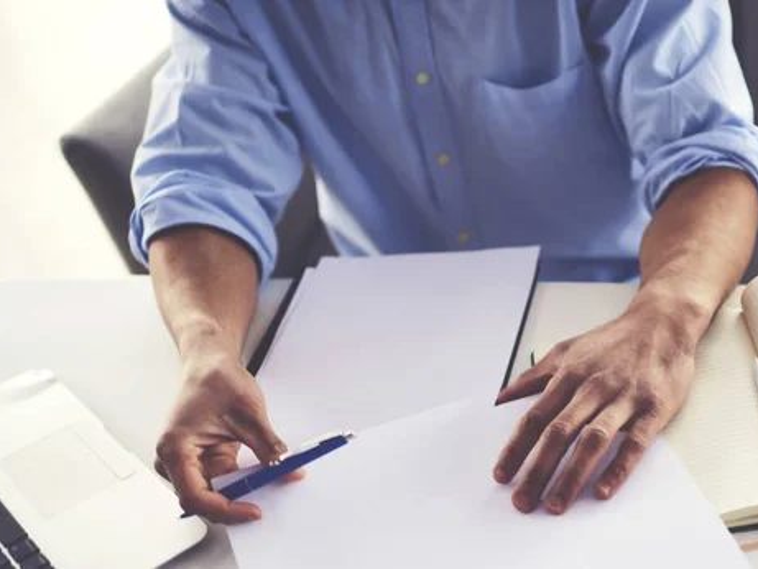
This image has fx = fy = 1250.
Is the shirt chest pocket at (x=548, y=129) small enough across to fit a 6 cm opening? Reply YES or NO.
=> NO
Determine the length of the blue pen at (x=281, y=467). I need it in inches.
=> 4.8 in
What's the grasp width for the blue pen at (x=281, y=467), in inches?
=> 0.4 in
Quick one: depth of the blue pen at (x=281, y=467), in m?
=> 0.796 m
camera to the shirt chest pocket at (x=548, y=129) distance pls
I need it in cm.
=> 111.0 cm
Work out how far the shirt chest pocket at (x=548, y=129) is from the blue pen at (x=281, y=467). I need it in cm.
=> 44.8 cm
